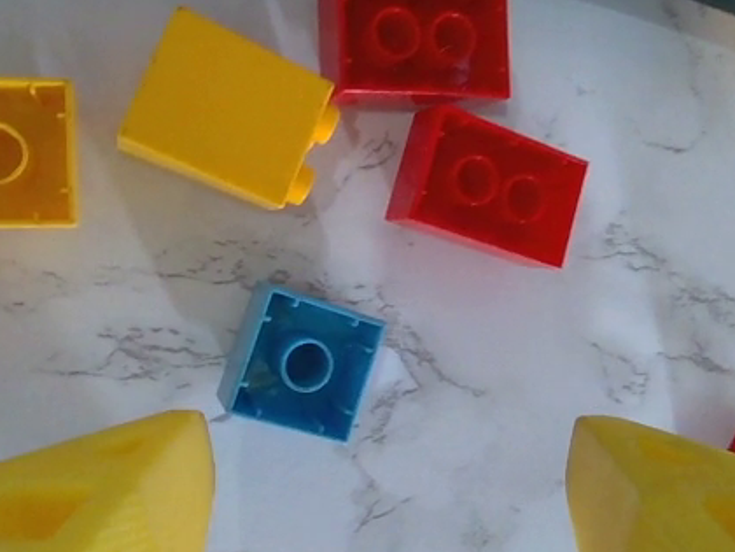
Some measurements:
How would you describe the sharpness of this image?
The image is somewhat soft and lacks fine detail, although the main objects remain clearly recognisable.
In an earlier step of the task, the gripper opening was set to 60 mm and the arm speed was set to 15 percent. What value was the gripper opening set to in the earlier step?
60 mm
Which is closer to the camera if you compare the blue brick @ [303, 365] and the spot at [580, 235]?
Should be the blue brick @ [303, 365].
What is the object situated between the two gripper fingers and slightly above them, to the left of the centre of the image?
It is a blue toy building brick with its hollow underside facing the camera.
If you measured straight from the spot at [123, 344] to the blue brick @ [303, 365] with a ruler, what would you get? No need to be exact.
Somewhere around 5 centimetres.
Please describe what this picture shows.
The picture shows several coloured toy building bricks lying on a white, marble-patterned surface, with two yellow gripper fingers visible at the lower edge.
